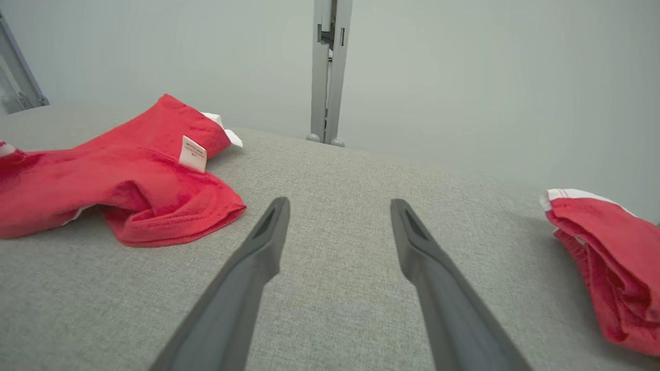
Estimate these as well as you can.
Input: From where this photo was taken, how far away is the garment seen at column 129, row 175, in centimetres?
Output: approximately 20.2 cm
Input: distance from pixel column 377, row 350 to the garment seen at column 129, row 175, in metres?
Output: approximately 0.228 m
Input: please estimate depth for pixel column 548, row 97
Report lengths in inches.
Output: approximately 21.4 in
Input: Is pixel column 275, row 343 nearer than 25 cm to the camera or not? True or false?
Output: true
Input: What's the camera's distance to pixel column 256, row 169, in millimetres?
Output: approximately 309 mm
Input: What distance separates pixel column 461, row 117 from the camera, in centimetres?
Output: approximately 60.5 cm
